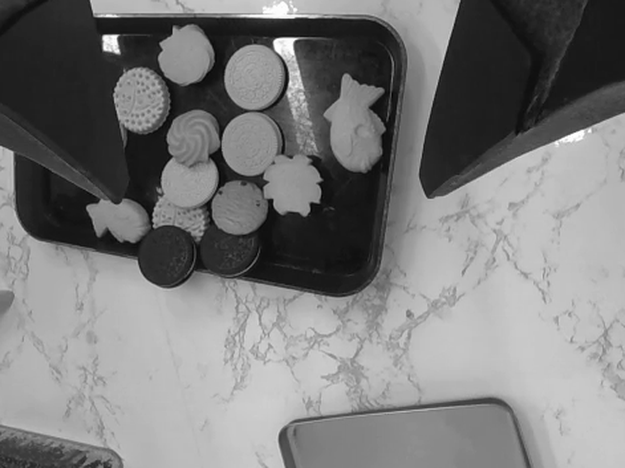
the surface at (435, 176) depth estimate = 14.0 cm
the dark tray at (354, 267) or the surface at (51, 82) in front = the surface at (51, 82)
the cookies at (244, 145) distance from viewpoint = 37.2 cm
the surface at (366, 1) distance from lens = 34.8 cm
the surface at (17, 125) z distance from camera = 8.7 cm
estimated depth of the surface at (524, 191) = 33.8 cm
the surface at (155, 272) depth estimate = 37.8 cm
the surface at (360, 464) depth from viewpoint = 39.4 cm
